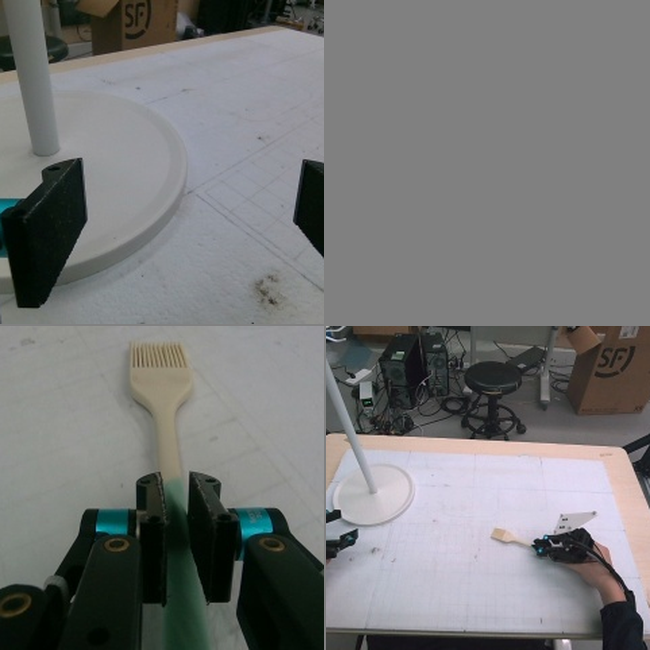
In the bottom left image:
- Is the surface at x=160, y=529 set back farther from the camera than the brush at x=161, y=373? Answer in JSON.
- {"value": false}
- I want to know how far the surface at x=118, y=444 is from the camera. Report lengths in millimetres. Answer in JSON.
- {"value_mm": 135}
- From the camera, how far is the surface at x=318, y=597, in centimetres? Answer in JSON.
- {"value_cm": 5.1}
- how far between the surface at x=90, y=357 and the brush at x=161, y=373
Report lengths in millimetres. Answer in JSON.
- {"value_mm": 47}
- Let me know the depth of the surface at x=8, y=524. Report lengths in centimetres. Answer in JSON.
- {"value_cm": 11.3}
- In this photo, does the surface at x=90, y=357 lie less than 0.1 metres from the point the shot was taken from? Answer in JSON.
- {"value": false}
